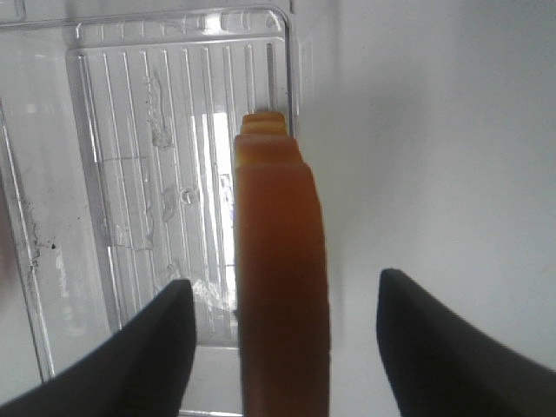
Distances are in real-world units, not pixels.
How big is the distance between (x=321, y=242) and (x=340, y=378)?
0.584 feet

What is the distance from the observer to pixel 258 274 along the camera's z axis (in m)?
0.096

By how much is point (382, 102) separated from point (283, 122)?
0.048 m

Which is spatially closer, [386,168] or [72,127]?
[386,168]

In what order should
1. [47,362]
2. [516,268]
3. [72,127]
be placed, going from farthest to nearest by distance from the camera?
[47,362] → [72,127] → [516,268]

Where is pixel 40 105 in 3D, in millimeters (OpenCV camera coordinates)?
(-128, -47, 236)

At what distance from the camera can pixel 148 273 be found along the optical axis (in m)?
0.252

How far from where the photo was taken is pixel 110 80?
0.226 meters

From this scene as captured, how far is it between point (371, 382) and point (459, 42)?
0.183 m

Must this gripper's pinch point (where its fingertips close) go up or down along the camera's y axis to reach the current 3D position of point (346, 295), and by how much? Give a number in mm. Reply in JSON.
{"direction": "down", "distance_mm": 24}

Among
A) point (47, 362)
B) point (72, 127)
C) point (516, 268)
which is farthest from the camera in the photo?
point (47, 362)

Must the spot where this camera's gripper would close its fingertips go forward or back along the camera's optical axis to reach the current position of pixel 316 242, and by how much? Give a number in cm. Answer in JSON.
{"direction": "back", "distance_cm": 2.3}

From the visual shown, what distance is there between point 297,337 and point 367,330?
0.156 metres

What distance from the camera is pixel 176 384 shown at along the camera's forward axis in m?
0.102

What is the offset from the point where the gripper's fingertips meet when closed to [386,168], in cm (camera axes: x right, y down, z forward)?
(5.3, -4.3, 9.3)

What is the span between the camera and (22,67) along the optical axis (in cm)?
23.2

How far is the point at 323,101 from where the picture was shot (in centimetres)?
21.1

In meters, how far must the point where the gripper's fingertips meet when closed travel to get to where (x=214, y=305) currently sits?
0.139

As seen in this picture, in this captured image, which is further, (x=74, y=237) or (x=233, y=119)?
(x=74, y=237)

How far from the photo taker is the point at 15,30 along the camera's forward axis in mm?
228

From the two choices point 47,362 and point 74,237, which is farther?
point 47,362

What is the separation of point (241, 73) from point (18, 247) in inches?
6.74

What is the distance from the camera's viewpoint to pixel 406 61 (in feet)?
0.655

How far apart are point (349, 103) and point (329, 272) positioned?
3.51 inches

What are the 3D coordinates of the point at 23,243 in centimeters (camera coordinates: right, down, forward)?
(-15.1, 3.0, 26.1)

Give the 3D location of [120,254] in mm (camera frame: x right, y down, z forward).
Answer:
(-91, 36, 251)

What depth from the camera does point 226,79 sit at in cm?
21.6
